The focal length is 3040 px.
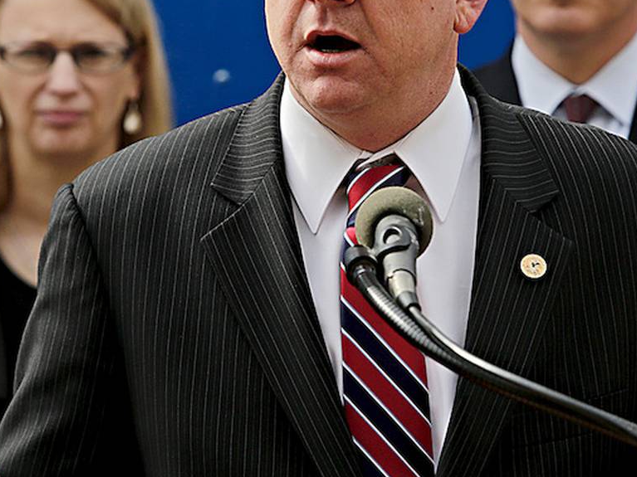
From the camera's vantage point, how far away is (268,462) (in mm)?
3615

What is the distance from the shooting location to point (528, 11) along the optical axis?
22.2ft

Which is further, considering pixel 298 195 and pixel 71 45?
pixel 71 45

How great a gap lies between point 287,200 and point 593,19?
3017mm

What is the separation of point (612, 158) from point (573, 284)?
11.7 inches

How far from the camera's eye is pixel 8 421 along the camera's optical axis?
380 centimetres

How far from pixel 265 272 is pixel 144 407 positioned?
22 cm

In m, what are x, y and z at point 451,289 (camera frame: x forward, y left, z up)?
(3.78, -0.16, -0.06)

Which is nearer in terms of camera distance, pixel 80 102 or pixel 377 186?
pixel 377 186

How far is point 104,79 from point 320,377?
11.6 feet

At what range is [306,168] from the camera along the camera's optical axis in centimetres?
389

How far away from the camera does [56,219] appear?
3964mm

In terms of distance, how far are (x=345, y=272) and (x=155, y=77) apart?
398cm

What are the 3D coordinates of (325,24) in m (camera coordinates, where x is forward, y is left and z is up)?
(3.70, -0.01, 0.26)

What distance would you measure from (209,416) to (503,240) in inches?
16.8

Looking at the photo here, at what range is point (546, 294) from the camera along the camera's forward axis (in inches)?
146

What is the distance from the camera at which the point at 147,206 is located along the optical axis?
3.90 m

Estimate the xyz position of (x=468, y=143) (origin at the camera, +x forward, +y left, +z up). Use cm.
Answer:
(403, -20, 13)

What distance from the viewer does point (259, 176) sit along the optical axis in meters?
3.86

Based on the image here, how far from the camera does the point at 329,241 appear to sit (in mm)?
3830
